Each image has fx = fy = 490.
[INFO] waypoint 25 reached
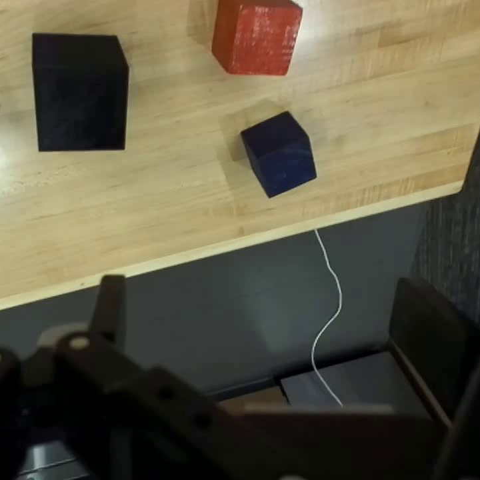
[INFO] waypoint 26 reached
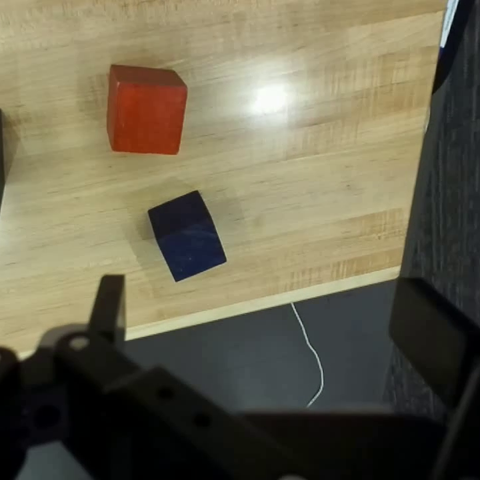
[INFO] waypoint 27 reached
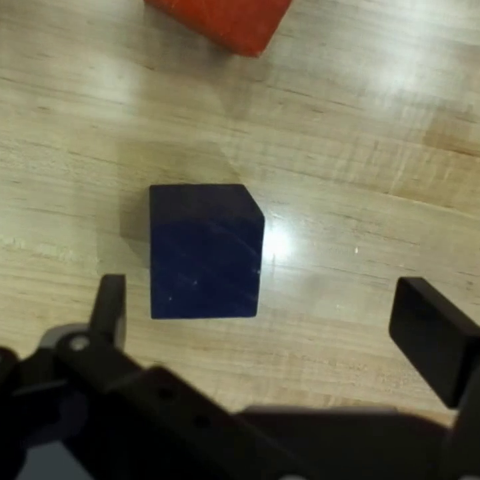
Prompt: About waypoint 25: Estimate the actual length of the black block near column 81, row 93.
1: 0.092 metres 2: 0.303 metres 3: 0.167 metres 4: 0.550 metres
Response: 1

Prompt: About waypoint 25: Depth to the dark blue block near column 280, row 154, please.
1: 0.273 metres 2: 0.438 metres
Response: 2

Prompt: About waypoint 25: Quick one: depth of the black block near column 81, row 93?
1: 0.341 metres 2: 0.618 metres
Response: 1

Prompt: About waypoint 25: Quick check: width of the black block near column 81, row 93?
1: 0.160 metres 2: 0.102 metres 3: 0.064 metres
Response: 3

